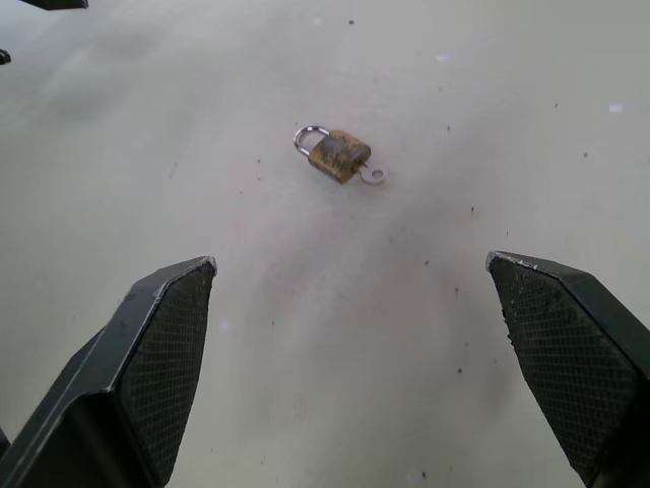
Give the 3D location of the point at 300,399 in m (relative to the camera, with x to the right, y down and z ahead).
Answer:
(-0.007, 0.056, 0.142)

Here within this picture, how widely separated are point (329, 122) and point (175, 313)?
0.546 ft

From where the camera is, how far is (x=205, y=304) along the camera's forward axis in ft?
0.312

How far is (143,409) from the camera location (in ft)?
0.203

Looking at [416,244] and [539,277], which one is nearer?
[539,277]

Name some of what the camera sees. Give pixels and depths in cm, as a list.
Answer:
- key (375, 173): 19.4 cm

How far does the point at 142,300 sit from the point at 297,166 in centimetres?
14.9

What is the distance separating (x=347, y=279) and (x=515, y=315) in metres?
0.084

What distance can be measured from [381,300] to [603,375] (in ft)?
0.322

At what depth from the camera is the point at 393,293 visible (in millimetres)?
159

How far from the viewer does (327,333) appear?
0.157 m

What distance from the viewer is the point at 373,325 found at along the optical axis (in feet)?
0.503

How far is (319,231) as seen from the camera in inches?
7.29

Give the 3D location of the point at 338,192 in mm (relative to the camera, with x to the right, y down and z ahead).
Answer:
(9, -24, 194)

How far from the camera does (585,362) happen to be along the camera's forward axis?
67 mm

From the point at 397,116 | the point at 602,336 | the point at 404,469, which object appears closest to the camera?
the point at 602,336

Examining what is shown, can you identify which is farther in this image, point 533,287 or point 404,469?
point 404,469

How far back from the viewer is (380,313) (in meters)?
0.155
